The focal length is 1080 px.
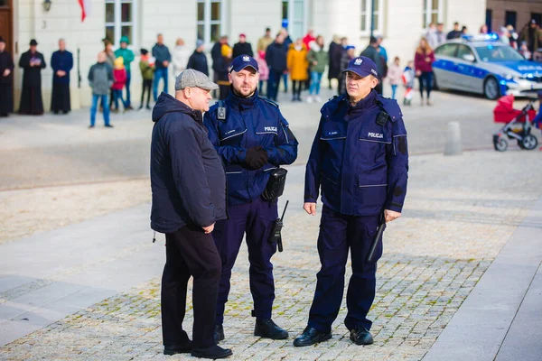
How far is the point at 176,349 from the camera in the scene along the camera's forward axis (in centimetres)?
703

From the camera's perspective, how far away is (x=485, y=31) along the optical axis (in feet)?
118

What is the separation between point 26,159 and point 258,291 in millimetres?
11069

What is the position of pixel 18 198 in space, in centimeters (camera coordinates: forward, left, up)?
(1412, 330, -23)

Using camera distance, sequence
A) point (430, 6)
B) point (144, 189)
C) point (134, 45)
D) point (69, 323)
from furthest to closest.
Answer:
point (430, 6) > point (134, 45) > point (144, 189) > point (69, 323)

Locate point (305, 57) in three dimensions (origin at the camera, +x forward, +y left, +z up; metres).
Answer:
(27.92, -0.90, 3.19)

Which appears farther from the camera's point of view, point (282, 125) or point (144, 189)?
point (144, 189)

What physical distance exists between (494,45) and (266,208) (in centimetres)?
2414

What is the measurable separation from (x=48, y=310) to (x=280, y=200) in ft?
18.3

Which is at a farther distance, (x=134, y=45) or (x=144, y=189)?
(x=134, y=45)

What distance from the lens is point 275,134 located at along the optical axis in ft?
24.5

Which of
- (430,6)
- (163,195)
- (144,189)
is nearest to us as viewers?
(163,195)

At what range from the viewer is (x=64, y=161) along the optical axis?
57.8 ft

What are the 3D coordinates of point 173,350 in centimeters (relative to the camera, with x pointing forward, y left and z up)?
(703, 63, -111)

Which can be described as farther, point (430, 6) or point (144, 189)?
point (430, 6)

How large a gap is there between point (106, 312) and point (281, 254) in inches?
103

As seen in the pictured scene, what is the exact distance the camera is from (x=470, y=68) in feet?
97.0

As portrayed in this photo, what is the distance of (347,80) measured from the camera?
7.25 m

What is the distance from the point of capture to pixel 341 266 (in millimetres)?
7305

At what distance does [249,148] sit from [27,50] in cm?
1813

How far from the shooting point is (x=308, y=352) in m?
7.08

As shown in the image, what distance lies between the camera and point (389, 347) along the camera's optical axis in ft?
23.6

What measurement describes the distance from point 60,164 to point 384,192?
424 inches
